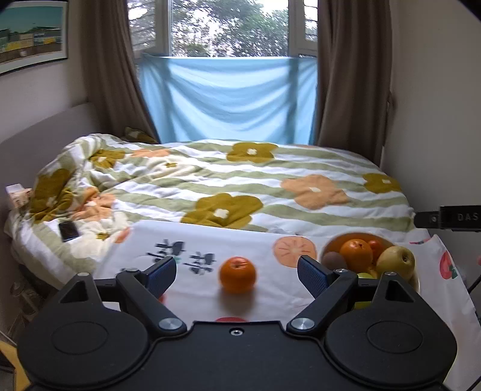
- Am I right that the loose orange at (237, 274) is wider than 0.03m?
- Yes.
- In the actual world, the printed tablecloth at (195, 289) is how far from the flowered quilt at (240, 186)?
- 65.4cm.
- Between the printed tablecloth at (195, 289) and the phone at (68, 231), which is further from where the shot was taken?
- The phone.
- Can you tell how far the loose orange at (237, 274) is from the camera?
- 31.5cm.
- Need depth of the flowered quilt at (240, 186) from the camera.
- 94.8cm.
